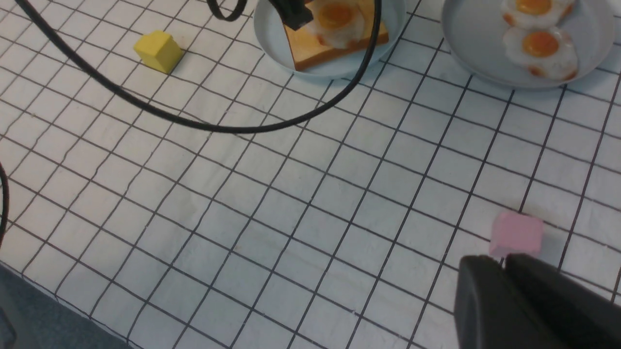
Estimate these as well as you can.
Input: I'm wondering how far the surface at [403, 39] is from the pink cube located at [516, 234].
1) 5.6 inches
2) 10.9 inches
3) 21.0 inches
Output: 2) 10.9 inches
Input: camera to the surface at [220, 70] distance pls
1) 21.8 inches
2) 11.9 inches
3) 39.9 inches
Output: 1) 21.8 inches
Input: I'd like to know which is nearer the camera: the pink cube located at [516, 234] or the surface at [191, 226].
1) the surface at [191, 226]
2) the pink cube located at [516, 234]
Output: 2) the pink cube located at [516, 234]
Input: Who is nearer to the camera, the surface at [202, 304] or the surface at [403, 39]?
1) the surface at [403, 39]
2) the surface at [202, 304]
Output: 2) the surface at [202, 304]
